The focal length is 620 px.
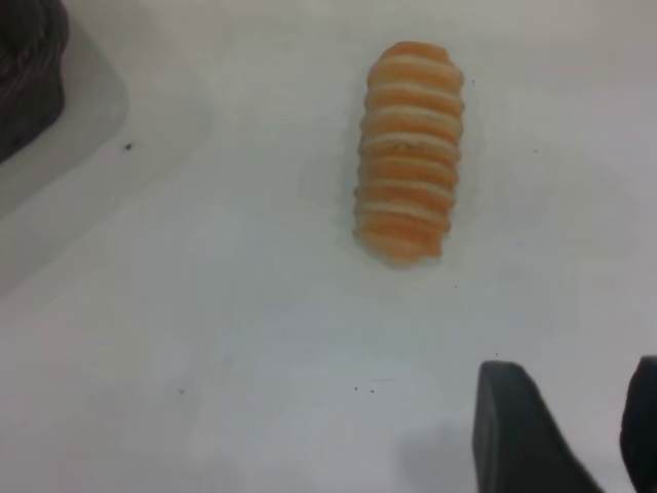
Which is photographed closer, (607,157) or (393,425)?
(393,425)

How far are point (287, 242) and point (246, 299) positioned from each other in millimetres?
45

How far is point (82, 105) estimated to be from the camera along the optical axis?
1.462ft

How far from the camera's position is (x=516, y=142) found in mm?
417

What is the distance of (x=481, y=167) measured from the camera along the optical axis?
41.3cm

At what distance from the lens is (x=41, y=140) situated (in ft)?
1.440

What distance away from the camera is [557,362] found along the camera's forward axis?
1.223 feet

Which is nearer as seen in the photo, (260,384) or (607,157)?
(260,384)

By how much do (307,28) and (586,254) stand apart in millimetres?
247

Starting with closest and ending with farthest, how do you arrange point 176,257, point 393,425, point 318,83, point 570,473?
point 570,473, point 393,425, point 176,257, point 318,83

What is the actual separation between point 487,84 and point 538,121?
4.3 centimetres

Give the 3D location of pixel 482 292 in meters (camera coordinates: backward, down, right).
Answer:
(-0.388, 0.025, 0.099)

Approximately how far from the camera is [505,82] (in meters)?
0.431

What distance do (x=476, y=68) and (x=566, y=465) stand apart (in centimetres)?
38.7

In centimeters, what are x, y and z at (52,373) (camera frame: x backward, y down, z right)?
(-38.9, 7.5, -16.7)

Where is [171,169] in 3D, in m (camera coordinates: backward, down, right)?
(-0.426, -0.056, -0.103)

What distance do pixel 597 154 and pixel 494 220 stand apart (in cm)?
8.2

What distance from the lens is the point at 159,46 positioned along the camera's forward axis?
456mm

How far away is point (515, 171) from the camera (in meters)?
0.411

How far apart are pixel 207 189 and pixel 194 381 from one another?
5.00 inches

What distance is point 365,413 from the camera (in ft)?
1.214

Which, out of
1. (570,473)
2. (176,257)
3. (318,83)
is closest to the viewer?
(570,473)

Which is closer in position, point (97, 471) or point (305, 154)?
point (97, 471)
